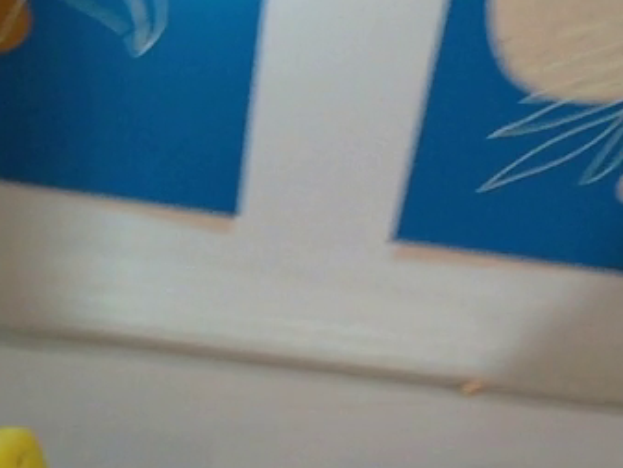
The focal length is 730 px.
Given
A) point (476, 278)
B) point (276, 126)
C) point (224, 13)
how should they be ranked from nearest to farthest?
point (224, 13) < point (276, 126) < point (476, 278)

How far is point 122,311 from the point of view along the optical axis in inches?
25.10

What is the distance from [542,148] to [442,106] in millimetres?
86

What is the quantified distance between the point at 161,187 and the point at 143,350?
0.150 m

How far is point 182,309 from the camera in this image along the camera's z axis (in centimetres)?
63.4

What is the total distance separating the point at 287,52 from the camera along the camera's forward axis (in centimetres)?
51.3

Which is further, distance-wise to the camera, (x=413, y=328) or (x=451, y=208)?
(x=413, y=328)

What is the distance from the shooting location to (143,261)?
0.612 meters

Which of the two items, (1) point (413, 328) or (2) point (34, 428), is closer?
(2) point (34, 428)

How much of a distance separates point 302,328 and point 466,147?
21.5 centimetres

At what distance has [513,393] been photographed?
2.162 feet

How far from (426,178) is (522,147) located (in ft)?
0.255

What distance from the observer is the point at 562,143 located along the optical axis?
53.7cm

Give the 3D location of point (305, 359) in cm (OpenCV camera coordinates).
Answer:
(-0.3, 11.0, 65.5)

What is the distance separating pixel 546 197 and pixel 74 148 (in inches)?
14.29

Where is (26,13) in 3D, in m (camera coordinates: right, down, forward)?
(-0.192, -0.150, 0.510)

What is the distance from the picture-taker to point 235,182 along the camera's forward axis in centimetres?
57.0

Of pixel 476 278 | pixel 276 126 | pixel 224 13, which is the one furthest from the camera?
pixel 476 278

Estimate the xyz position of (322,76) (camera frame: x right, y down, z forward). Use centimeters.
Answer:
(0.9, -11.3, 52.1)

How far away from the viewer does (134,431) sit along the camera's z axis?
0.562 metres

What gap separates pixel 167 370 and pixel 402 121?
0.924ft

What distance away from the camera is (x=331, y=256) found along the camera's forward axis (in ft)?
1.966

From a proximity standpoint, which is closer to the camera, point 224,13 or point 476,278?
point 224,13
